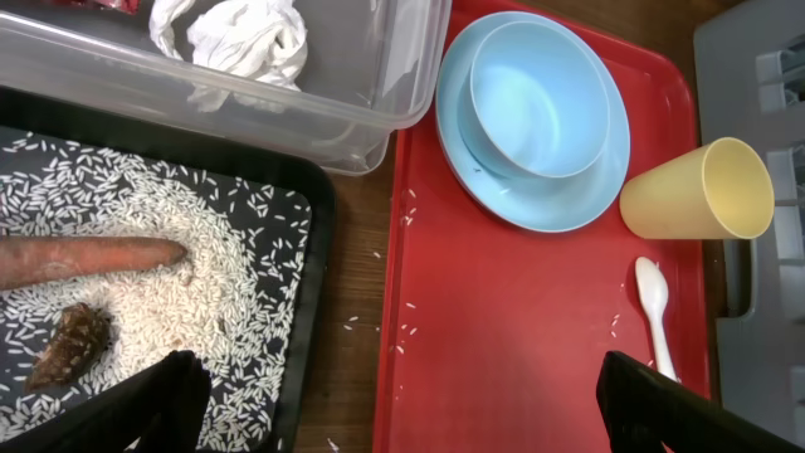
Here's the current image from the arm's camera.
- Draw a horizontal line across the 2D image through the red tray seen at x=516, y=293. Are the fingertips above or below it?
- Below
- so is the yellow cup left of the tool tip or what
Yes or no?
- No
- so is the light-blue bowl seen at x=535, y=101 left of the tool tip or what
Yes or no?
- No
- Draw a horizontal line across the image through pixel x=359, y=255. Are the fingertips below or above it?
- Below
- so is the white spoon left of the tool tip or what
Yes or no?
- No
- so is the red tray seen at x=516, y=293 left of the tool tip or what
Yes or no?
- No
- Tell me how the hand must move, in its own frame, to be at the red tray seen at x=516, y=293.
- Right by 3.5 inches / down by 4.5 inches / forward by 7.6 inches
